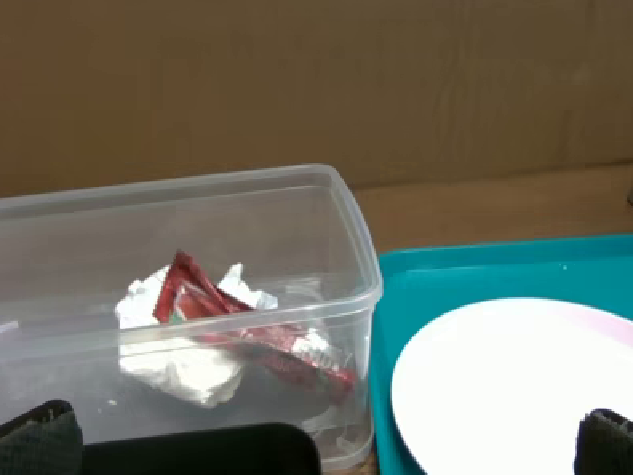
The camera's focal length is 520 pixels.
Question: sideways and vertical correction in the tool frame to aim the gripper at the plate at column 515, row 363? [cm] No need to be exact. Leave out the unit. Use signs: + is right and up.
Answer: 12, -14

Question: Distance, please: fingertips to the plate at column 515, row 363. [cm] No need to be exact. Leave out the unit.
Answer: 27

